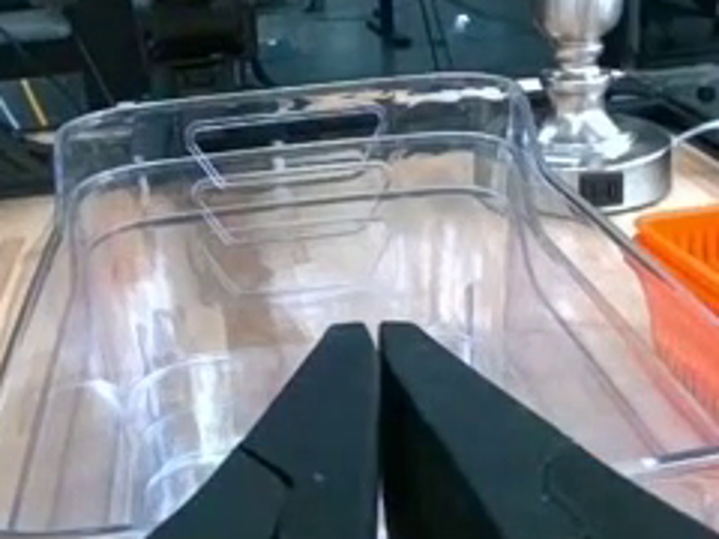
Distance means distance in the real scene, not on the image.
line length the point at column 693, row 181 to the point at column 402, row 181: 38.6cm.
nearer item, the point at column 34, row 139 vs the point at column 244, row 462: The point at column 244, row 462.
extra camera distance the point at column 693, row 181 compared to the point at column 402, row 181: 32.2cm.
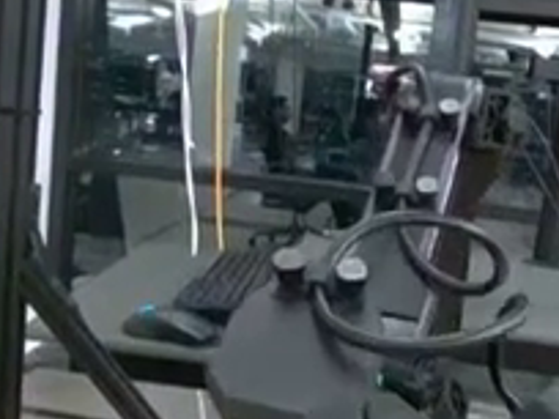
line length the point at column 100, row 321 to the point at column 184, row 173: 279.9cm.
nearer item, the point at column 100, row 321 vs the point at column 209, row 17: The point at column 100, row 321.
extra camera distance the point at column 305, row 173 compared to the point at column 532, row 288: 247.1cm.
